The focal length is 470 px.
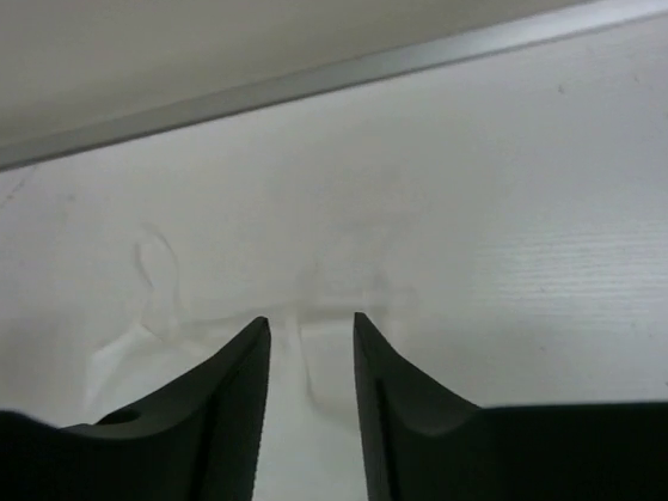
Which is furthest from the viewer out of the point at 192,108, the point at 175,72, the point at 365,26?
the point at 192,108

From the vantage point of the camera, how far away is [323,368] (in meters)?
0.360

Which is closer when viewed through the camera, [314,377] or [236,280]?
[314,377]

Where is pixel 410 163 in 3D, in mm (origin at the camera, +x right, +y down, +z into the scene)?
(57, -65, 355)

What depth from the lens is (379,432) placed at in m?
0.094

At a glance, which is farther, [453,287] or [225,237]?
[225,237]

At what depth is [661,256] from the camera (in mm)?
287

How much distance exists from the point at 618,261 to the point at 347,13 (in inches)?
9.57

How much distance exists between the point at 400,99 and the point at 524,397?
0.231 m

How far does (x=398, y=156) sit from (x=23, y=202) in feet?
1.424

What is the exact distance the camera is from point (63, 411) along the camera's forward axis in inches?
18.08

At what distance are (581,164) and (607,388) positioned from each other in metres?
0.143

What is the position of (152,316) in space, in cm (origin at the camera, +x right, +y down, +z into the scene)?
(-16.9, 6.1, 43.0)

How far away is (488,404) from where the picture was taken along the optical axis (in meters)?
0.312

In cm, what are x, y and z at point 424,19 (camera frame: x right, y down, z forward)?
(6.4, -16.4, 33.8)

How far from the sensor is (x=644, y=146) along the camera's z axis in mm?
298

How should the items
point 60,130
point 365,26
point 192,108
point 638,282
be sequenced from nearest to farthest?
point 638,282 < point 365,26 < point 192,108 < point 60,130

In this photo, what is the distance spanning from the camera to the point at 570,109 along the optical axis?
31.7cm

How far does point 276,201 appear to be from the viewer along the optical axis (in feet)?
1.296

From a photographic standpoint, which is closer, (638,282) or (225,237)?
(638,282)

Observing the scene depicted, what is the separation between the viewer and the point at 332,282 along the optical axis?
36.6cm

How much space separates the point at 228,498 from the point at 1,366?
1.777ft

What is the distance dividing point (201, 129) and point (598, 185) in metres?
0.328
